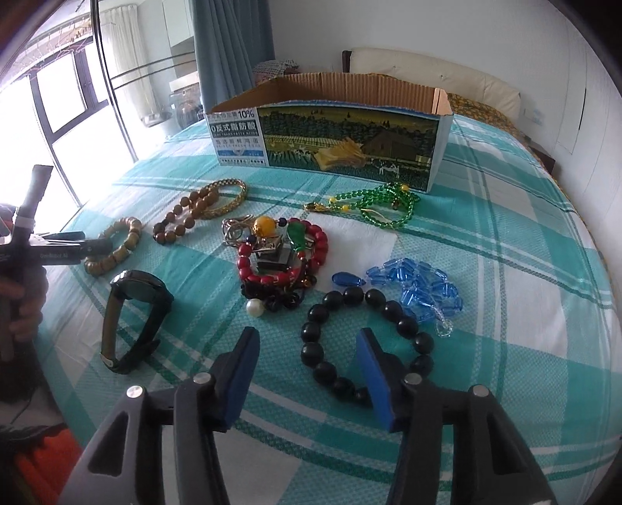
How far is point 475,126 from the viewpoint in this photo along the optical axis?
0.40 meters

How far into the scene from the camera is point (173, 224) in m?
0.22

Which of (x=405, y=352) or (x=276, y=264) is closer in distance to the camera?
(x=405, y=352)

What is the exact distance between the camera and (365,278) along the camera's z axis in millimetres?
157

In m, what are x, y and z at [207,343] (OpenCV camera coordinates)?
(-0.062, 0.047, 0.135)

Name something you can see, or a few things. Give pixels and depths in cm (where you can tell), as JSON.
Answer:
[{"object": "black bead bracelet", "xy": [312, 352]}, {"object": "open cardboard box", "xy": [341, 143], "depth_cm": 21.2}, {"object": "green necklace", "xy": [381, 206]}, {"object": "black watch", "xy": [136, 310], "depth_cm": 15.5}]

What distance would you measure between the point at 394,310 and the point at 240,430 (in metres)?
0.11

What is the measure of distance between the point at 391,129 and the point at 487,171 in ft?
0.65

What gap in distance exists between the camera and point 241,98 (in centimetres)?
29.4

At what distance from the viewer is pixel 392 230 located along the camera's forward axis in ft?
0.60

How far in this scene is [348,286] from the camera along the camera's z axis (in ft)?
0.50

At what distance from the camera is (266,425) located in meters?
0.10

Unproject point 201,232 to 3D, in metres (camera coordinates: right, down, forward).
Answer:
(-0.098, -0.034, 0.205)

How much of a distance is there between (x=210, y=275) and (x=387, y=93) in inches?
14.50

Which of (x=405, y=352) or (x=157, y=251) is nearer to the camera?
(x=405, y=352)

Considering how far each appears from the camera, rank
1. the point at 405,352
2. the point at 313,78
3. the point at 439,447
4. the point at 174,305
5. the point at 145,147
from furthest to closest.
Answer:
the point at 145,147 → the point at 313,78 → the point at 174,305 → the point at 405,352 → the point at 439,447

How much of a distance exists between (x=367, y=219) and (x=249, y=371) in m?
0.15

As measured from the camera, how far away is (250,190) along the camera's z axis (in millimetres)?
240
